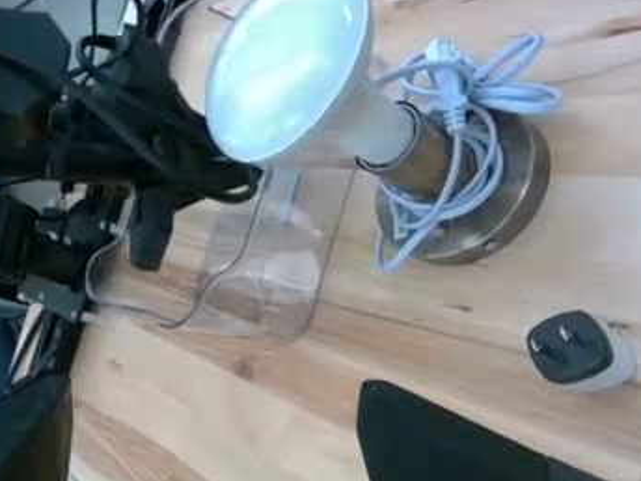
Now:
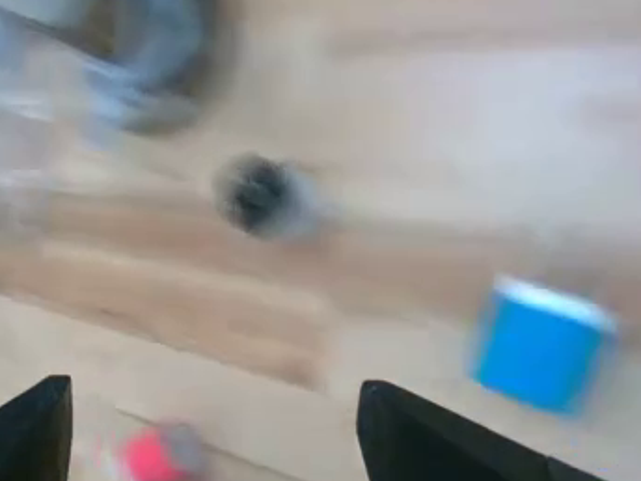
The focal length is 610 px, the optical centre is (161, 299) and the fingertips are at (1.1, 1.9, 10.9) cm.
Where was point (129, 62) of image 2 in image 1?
[440, 200]
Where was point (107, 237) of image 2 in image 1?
[376, 351]
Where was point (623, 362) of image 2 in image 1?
out of view
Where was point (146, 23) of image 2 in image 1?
[462, 168]
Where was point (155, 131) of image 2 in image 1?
[446, 262]
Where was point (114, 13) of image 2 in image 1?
[435, 159]
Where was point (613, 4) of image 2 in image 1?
out of view
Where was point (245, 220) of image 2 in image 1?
[540, 363]
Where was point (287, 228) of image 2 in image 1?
[589, 379]
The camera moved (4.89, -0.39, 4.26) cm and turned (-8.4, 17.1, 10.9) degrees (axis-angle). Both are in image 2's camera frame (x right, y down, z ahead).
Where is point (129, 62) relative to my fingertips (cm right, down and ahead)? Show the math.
Same point in image 1: (440, 200)
Lens distortion: small
Without the rotation = (440, 200) rotated by (8.4, -17.1, -10.9) degrees = (218, 84)
Parallax in x = 218 - 129 = 89 px
Pixels from centre = 218 - 161 = 57 px
Depth = (focal length * move right - pixels from centre * move ahead) / parallax = (610 * 4.89 - 57 * 4.26) / 89 = (2982.9 - 242.82) / 89 = 2740.08 / 89 = 30.8 cm
Right of the camera = (x - centre x) * depth / focal length = (129 - 161) * 30.8 / 610 = -1.6 cm
Down from the camera = (y - centre y) * depth / focal length = (62 - 299) * 30.8 / 610 = -12.0 cm
Offset = (right, down, depth) - fingertips = (-1.6, -12.0, 30.8) - (1.1, 1.9, 10.9) = (-2.7, -13.9, 19.9) cm
Would closing now pinch that exact spot? no
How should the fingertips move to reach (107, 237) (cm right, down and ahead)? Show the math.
Same point in image 1: (376, 351)
Lens distortion: small
Without the rotation = (376, 351) rotated by (8.4, -17.1, -10.9) degrees = (184, 238)
Parallax in x = 184 - 107 = 77 px
Pixels from centre = 184 - 161 = 23 px
Depth = (focal length * move right - pixels from centre * move ahead) / parallax = (610 * 4.89 - 23 * 4.26) / 77 = (2982.9 - 97.98) / 77 = 2884.92 / 77 = 37.5 cm
Right of the camera = (x - centre x) * depth / focal length = (107 - 161) * 37.5 / 610 = -3.3 cm
Down from the camera = (y - centre y) * depth / focal length = (237 - 299) * 37.5 / 610 = -3.8 cm
Offset = (right, down, depth) - fingertips = (-3.3, -3.8, 37.5) - (1.1, 1.9, 10.9) = (-4.4, -5.7, 26.6) cm
Would closing now pinch that exact spot? no
